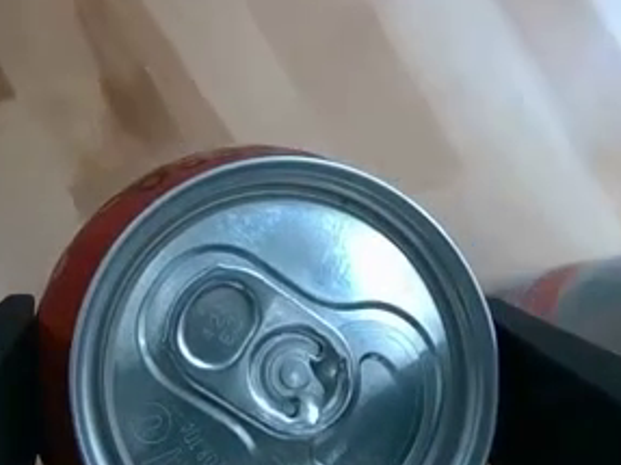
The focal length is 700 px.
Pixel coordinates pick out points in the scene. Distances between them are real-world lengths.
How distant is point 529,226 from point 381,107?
0.07 metres

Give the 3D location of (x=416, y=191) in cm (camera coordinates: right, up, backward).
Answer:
(3.7, 1.5, -26.4)

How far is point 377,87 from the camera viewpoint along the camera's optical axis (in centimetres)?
26.6

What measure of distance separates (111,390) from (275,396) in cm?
2.1

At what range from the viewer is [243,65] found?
25.2cm

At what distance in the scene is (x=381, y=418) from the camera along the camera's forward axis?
9.5 cm

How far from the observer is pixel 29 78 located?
0.23 m

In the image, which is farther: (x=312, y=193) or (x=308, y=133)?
(x=308, y=133)

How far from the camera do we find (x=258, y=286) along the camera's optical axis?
3.61 inches

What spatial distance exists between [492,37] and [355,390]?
0.22 meters

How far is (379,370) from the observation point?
96 millimetres

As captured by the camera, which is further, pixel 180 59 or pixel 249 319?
pixel 180 59

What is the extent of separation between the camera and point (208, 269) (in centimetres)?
9.0

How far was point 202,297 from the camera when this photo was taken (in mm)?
90

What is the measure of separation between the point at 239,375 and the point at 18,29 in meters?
0.19

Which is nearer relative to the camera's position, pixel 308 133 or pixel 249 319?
pixel 249 319

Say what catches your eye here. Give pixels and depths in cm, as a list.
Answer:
- red can (267, 399): 9.1 cm

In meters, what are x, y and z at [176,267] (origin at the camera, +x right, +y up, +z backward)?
(-0.017, -0.004, -0.089)
